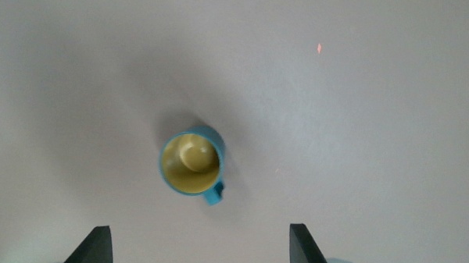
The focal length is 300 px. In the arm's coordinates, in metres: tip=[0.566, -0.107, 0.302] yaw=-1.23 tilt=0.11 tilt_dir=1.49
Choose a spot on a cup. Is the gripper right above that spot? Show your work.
Cup: pixel (191, 163)
Spot straight below the gripper: (232, 144)
Gap right in the image ≈ -0.064 m
Gap up in the image ≈ -0.029 m
Image right, in the arm's axes = (cos(yaw), sin(yaw)) = (cos(-1.23), sin(-1.23)) = (0.334, -0.942)
Image up, in the arm's axes = (-sin(yaw), cos(yaw)) = (0.942, 0.334)
Move = gap right * image right + gap up * image up = -0.064 * (0.334, -0.942) + (-0.029) * (0.942, 0.334) = (-0.049, 0.051) m
Goal = tip + move = (0.566, -0.107) + (-0.049, 0.051) = (0.517, -0.056) m
Length of the move = sqrt((-0.049)^2 + 0.051^2) = 0.071 m
Lined up (within 0.02 m)? 0.071 >= 0.02, so no
